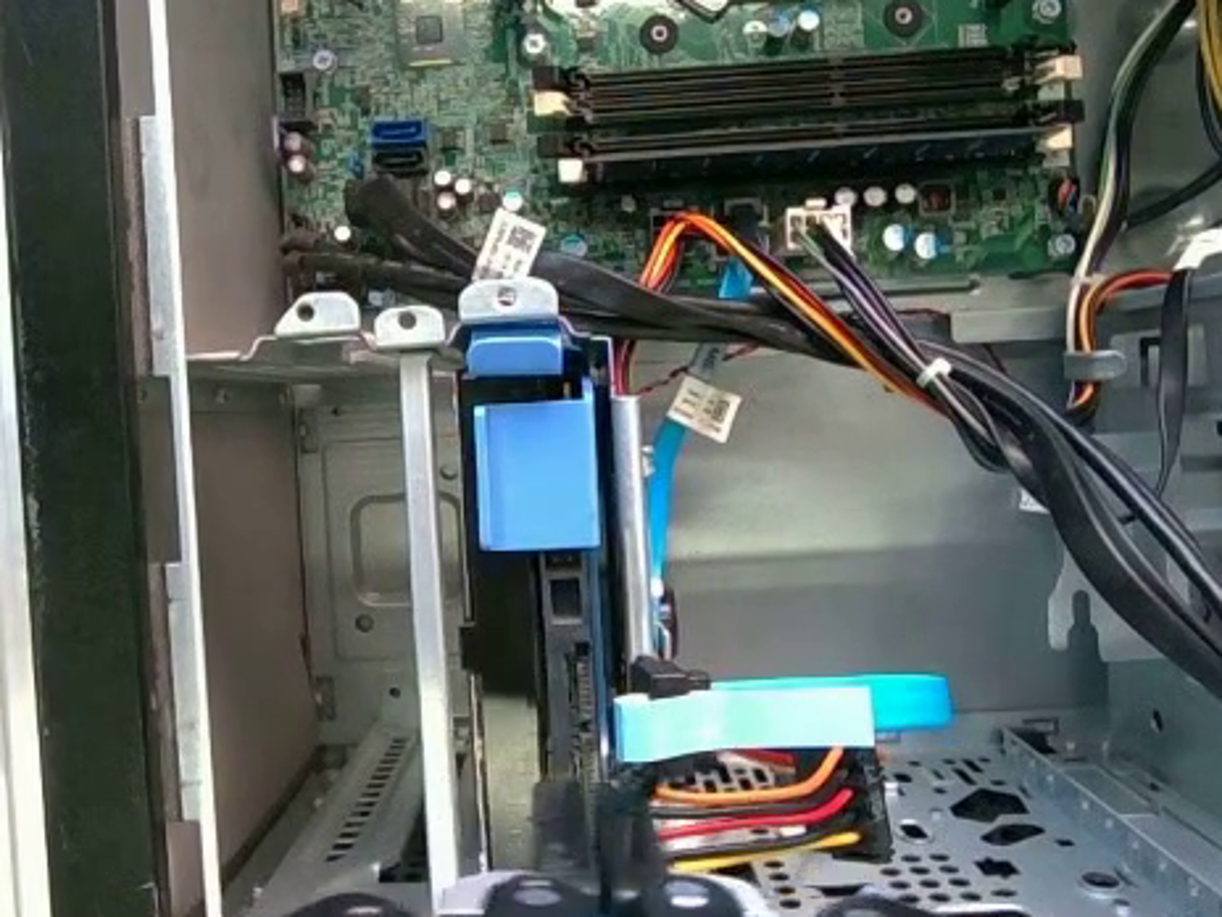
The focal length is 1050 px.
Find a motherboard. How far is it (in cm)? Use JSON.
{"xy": [588, 1], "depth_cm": 32.3}
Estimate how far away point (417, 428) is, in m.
0.188
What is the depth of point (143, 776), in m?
0.173
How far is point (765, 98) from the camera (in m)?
0.313
